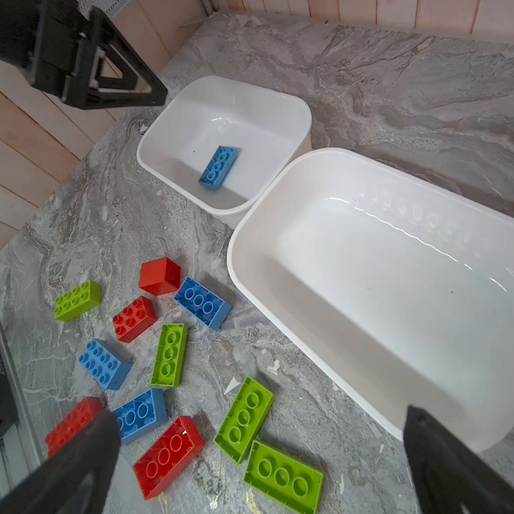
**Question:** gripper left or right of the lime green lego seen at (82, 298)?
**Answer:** Right

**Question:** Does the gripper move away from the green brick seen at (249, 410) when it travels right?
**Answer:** Yes

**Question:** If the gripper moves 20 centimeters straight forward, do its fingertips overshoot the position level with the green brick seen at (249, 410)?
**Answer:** Yes

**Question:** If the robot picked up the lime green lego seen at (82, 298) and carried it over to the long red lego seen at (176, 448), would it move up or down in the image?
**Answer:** Down

